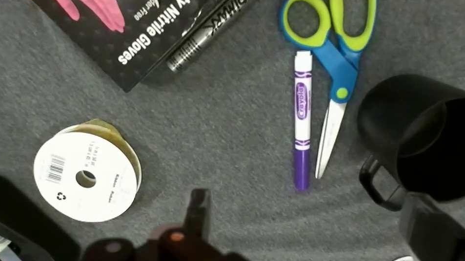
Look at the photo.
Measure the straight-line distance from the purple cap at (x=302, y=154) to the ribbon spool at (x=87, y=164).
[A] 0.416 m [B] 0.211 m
[B]
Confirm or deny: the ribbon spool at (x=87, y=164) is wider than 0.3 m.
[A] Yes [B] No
[B]
